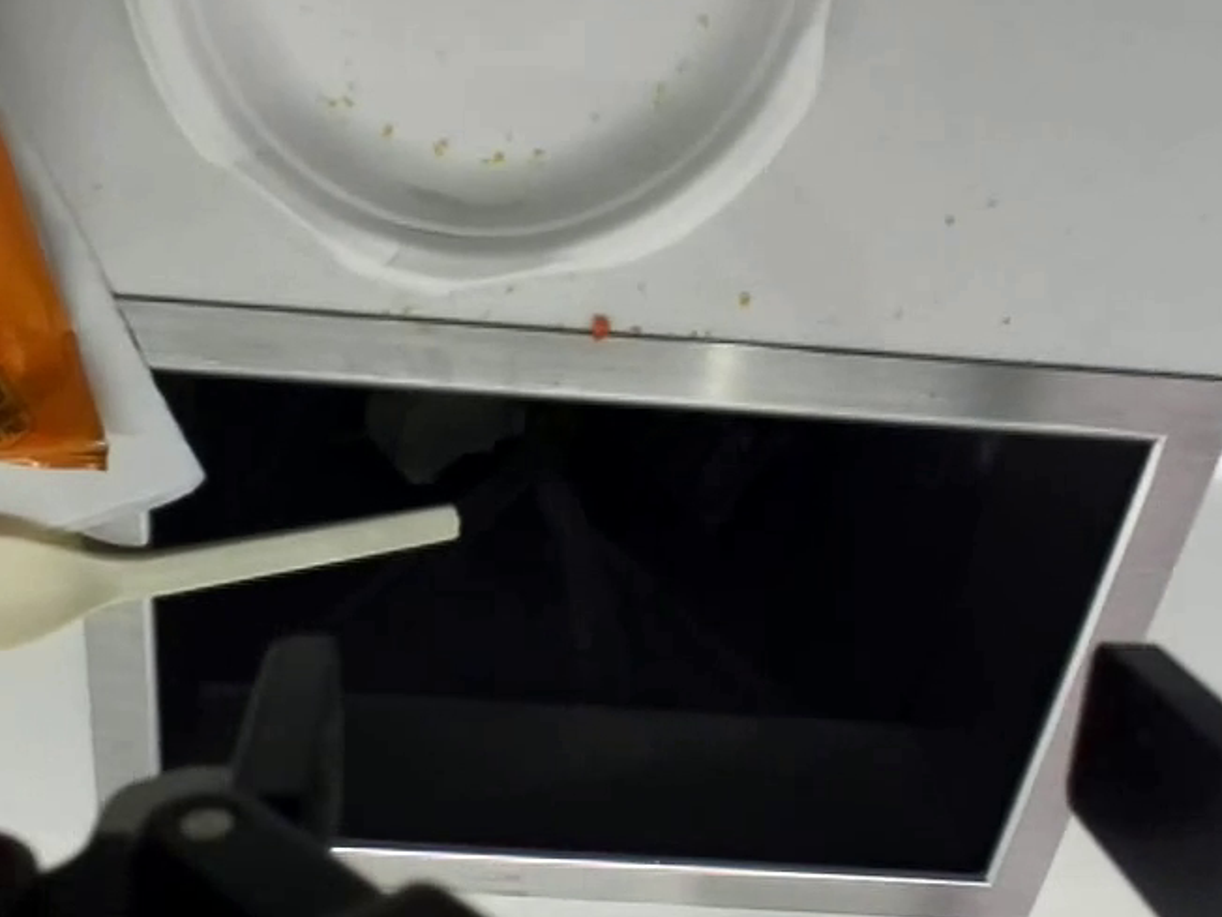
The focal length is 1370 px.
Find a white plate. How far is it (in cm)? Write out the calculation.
Pixel: (488, 55)
Endpoints: (154, 79), (818, 79)
Span in the image = 818 − 154 = 664 px
True span ≈ 14.4 cm
Depth = focal length × true span / span in the image = 1370 × 14.4 / 664 = 29.7 cm
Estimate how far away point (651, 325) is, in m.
0.33
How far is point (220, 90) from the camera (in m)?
0.30
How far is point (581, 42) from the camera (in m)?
0.30
